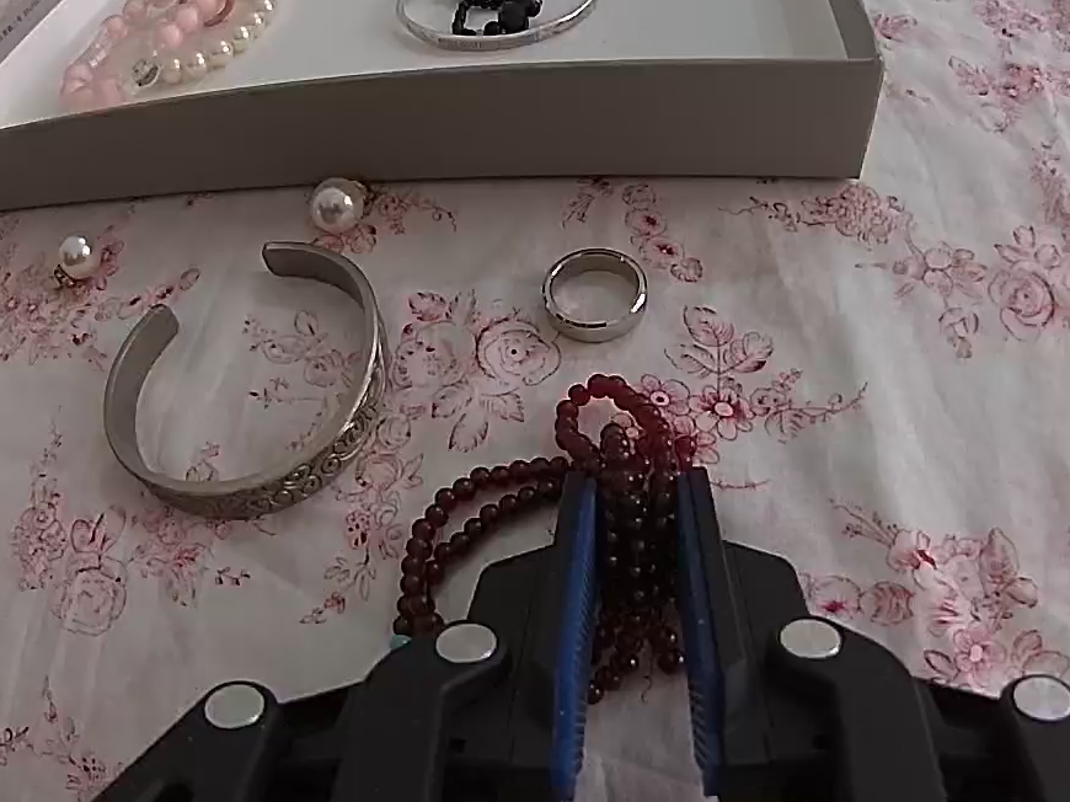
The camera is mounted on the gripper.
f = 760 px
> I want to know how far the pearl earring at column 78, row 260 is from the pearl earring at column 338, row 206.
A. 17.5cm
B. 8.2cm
B
